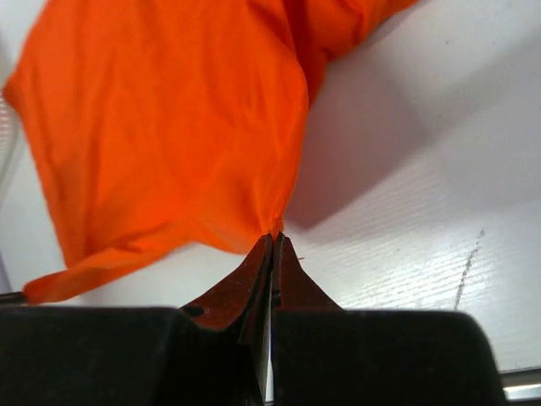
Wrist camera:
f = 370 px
Prompt: Along the viewing direction, how far away is the surface at (296,279)? Use inches. Number only.
Response: 3.8

Prompt: Depth ordering question: the surface at (409,237) in front of the surface at (489,181) relative to the camera?
Response: No.

Prompt: What's the depth of the surface at (342,100) in this frame? Use inches. Number only.
Response: 10.0

Prompt: What's the depth of the surface at (414,369) in this frame? Use inches. Number only.
Response: 1.2

Prompt: Need depth of the surface at (66,249) from the camera. Use inches. Number only.
Response: 22.1

Prompt: The surface at (11,45) is less than 10 inches from camera, true?
Response: No.

